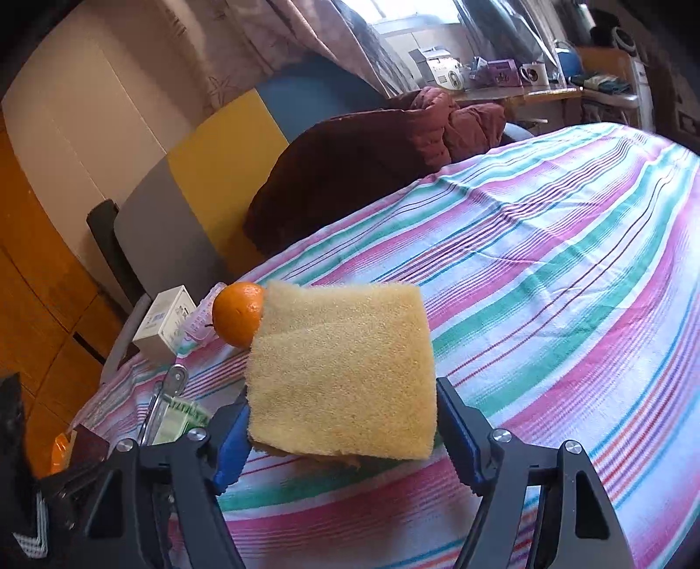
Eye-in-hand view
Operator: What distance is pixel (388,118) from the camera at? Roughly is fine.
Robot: Around 315 mm
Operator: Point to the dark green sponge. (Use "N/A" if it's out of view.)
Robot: N/A
